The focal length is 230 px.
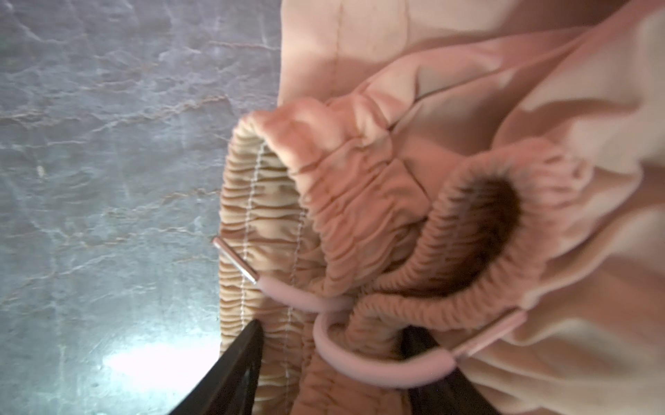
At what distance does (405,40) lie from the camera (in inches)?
3.47

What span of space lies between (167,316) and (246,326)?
0.140ft

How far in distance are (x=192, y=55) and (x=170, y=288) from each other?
0.089 meters

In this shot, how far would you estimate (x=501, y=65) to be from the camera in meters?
0.078

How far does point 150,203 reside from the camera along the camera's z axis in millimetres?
95

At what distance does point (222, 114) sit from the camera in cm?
9.4

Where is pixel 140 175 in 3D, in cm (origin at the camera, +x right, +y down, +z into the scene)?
(-7.5, -1.0, 9.4)

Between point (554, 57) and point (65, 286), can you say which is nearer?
point (554, 57)

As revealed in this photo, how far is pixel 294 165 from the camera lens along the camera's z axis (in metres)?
0.061

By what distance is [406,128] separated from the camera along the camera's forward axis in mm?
81

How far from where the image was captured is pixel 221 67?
93 mm

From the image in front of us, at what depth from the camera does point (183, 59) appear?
9.1 centimetres

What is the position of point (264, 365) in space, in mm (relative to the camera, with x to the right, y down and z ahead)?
(-24, 57, 87)

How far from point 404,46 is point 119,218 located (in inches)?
5.07

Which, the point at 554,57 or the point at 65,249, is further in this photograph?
the point at 65,249

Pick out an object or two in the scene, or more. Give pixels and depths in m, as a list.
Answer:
- beige shorts [396, 54]: 0.089 m

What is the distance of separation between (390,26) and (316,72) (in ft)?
0.104
